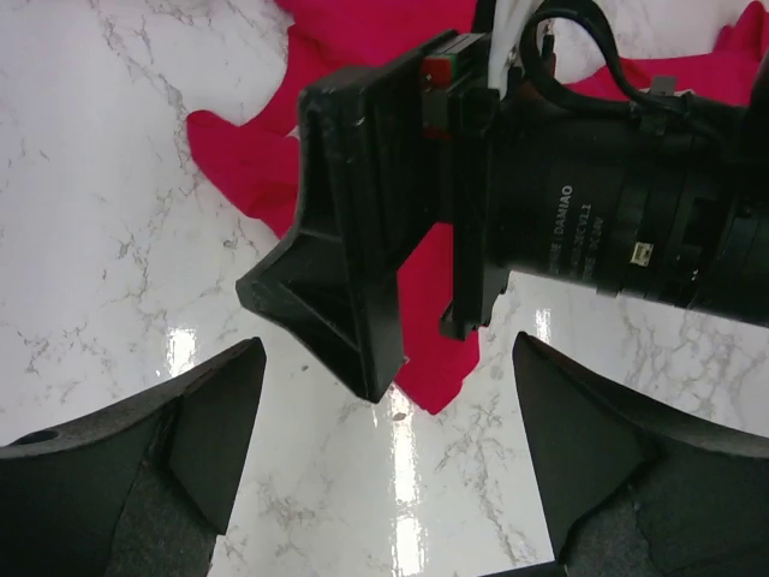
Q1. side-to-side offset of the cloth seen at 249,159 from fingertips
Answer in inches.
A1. Left: 4.0 inches

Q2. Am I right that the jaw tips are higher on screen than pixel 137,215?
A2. No

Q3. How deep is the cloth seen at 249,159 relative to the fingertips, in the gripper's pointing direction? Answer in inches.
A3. About 8.3 inches

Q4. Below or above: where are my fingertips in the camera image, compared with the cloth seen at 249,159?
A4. Below

